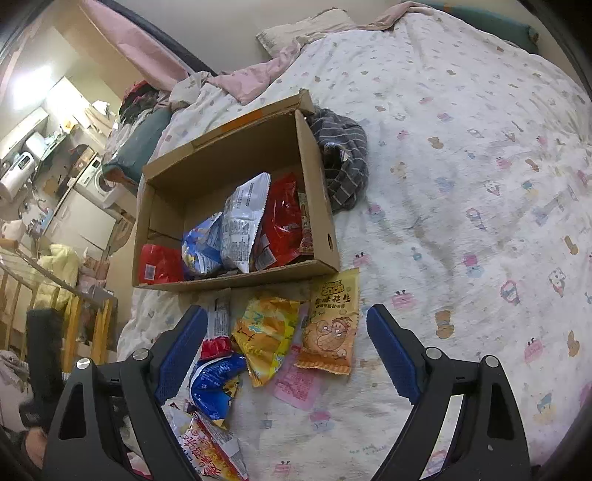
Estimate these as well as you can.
The depth gap between the peanut pack located at (x=333, y=326) and the farther white bag located at (x=242, y=225) is 38 millimetres.
From where the picture was taken, the bigger red bag located at (x=282, y=221) is about 283 millimetres away.
Out of pixel (x=175, y=104) and the bed located at (x=462, y=207), the one further from the camera is pixel (x=175, y=104).
